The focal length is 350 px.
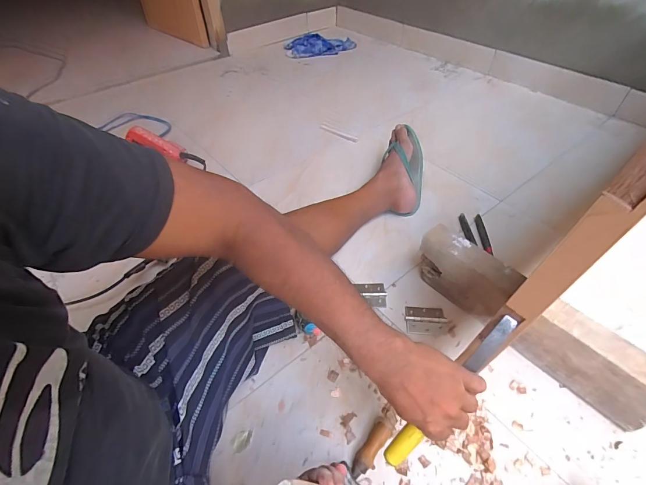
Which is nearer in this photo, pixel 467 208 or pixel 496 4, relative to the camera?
pixel 467 208

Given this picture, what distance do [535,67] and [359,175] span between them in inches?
36.70

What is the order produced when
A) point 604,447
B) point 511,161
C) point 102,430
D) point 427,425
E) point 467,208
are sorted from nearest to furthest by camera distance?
1. point 102,430
2. point 427,425
3. point 604,447
4. point 467,208
5. point 511,161

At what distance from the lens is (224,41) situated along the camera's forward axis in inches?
69.66

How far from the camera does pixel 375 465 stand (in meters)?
0.520

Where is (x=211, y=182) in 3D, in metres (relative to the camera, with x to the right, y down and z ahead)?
(-0.116, -0.062, 0.359)

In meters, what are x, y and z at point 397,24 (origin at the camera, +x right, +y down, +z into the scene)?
(0.362, -1.059, 1.684)

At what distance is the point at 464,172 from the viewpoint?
3.318ft

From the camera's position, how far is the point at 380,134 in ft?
3.711

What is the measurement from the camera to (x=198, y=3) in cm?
173.8

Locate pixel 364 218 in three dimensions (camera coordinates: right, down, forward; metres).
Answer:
(0.095, -0.054, 0.797)

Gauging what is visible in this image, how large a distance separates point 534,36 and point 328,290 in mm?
1422

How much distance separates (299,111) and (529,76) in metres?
0.915

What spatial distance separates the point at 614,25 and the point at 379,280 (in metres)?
1.130

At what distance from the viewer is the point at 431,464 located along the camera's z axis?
52.1 centimetres

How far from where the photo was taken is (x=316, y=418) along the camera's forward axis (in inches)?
22.34

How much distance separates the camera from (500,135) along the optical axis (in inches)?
43.82

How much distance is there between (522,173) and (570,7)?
24.57 inches

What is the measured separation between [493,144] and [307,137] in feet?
1.951

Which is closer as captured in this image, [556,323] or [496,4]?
[556,323]

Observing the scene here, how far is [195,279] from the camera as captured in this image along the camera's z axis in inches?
22.10

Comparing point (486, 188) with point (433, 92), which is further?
point (433, 92)

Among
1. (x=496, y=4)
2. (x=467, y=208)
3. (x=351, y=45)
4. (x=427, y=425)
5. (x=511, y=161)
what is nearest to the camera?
(x=427, y=425)
